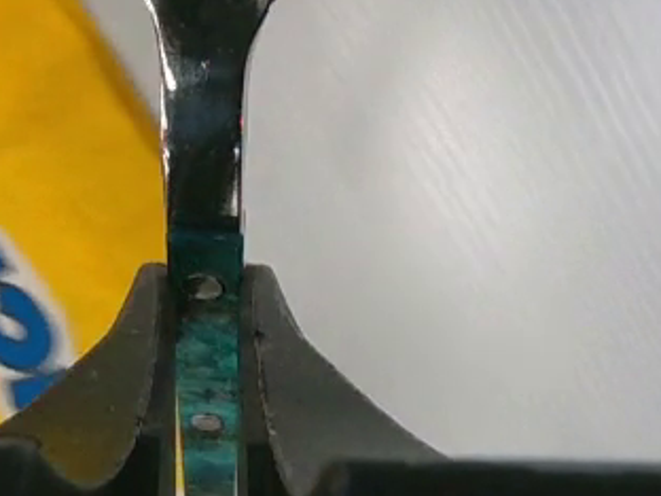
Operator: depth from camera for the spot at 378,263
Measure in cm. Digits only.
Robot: 32.1
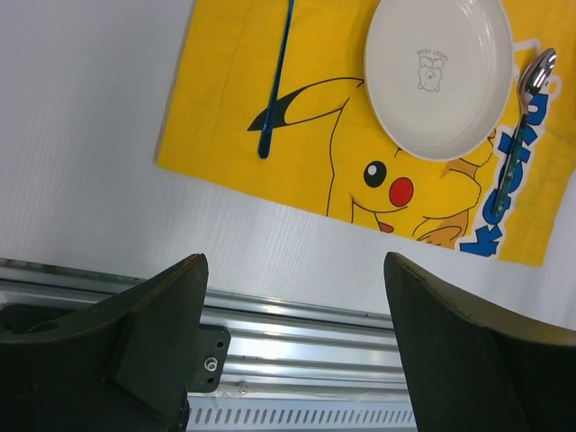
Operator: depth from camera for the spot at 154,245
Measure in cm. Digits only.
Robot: 32.4
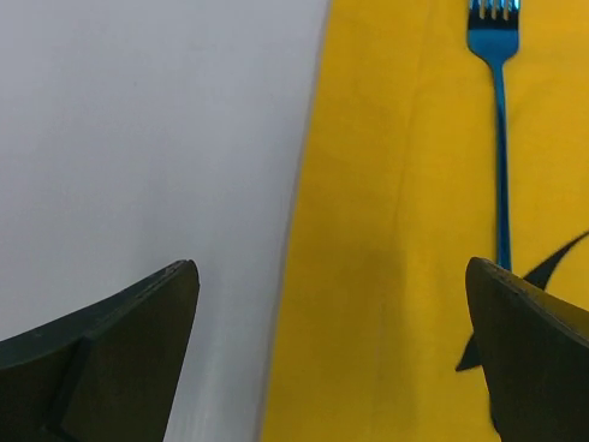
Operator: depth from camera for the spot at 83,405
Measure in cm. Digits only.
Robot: 8.6
